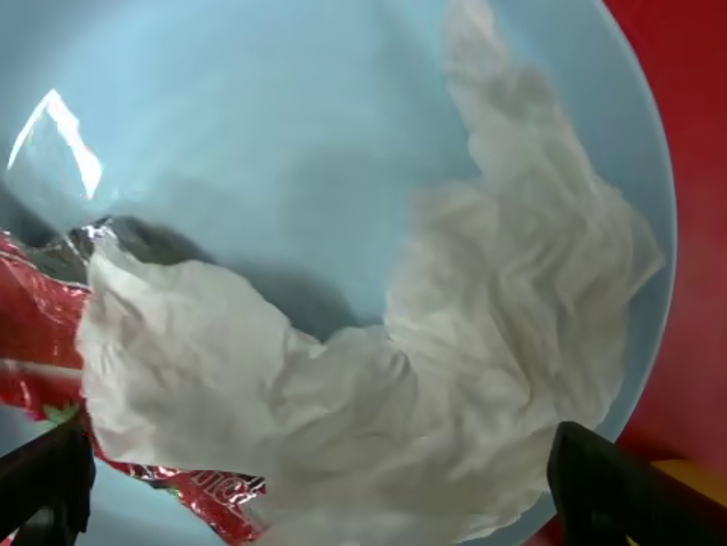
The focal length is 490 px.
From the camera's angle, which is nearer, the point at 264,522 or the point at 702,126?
the point at 264,522

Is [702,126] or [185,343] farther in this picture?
[702,126]

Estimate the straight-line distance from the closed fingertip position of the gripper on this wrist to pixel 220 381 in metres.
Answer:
0.04

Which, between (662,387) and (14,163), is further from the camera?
(662,387)

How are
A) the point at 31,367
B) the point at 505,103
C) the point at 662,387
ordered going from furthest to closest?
the point at 662,387
the point at 505,103
the point at 31,367

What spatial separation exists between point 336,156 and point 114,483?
109mm

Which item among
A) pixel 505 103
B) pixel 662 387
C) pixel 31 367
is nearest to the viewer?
pixel 31 367

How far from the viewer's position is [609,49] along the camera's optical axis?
11.8 centimetres

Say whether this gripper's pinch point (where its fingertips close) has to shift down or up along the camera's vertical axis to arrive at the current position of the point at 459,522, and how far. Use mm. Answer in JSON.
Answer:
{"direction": "down", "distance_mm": 34}

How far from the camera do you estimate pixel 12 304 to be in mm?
105

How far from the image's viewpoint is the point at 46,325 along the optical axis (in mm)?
108

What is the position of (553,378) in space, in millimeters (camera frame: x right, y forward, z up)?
(51, 136, -28)

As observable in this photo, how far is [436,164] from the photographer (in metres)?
0.13

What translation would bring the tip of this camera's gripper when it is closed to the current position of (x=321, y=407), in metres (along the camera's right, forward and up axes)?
(-0.002, 0.032, -0.001)

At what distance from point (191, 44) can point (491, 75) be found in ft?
0.24

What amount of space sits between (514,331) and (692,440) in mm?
91

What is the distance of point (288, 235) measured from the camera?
5.15 inches

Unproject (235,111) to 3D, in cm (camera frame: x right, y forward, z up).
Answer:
(-3.2, 12.1, 4.1)

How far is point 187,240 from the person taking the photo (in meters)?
0.13

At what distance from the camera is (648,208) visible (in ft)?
0.43

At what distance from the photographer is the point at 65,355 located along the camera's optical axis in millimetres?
110

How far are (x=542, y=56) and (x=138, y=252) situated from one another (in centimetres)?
11.0

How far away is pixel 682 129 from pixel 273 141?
0.382 ft

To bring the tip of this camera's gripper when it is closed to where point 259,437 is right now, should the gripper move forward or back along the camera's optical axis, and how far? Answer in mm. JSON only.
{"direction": "forward", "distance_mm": 29}

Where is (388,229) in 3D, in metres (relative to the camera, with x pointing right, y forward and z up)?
(0.007, 0.135, 0.012)

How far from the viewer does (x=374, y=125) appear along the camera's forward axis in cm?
12.8

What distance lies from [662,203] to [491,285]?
0.153ft
